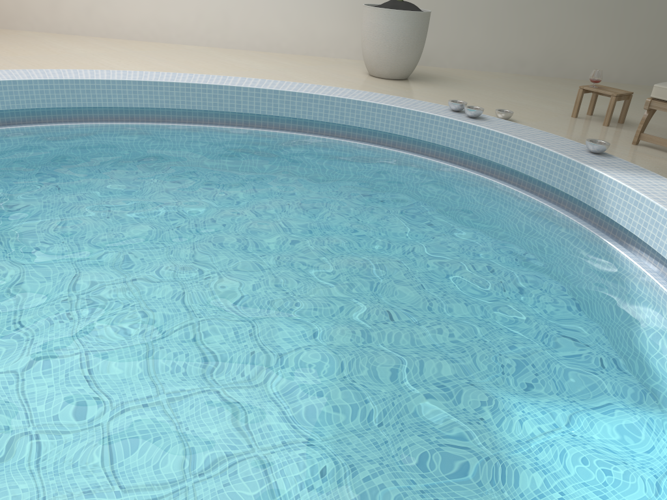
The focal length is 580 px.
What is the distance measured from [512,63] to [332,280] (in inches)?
204

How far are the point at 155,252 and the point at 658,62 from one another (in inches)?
257

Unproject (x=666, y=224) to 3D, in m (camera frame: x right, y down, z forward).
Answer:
(1.58, -0.12, 2.74)

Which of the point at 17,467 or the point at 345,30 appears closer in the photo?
the point at 17,467

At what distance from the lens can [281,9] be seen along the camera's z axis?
21.0ft

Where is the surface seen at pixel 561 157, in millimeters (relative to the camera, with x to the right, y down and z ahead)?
(1366, -552, 3457)

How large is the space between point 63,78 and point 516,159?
320 cm

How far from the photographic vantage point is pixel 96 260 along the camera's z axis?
2.51m

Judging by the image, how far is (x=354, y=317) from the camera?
2286mm

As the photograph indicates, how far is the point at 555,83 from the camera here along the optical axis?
6.40 m

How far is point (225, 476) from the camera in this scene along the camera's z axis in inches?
60.7

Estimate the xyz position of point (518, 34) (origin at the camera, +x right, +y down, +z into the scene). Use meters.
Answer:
(2.10, -2.44, 6.55)

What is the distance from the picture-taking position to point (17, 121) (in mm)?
4179

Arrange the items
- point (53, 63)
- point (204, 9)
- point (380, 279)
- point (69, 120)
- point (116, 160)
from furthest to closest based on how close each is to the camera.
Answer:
1. point (204, 9)
2. point (53, 63)
3. point (69, 120)
4. point (116, 160)
5. point (380, 279)

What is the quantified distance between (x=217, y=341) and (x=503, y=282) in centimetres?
134

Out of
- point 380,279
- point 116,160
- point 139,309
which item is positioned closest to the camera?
point 139,309

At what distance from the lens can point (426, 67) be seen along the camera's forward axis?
6.60 metres

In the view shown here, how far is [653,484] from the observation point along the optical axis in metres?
1.65

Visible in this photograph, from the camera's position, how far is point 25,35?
617 centimetres

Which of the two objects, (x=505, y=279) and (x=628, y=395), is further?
(x=505, y=279)

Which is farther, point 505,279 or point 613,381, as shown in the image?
point 505,279

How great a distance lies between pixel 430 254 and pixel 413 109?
1.71 m

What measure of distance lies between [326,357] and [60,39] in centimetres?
566
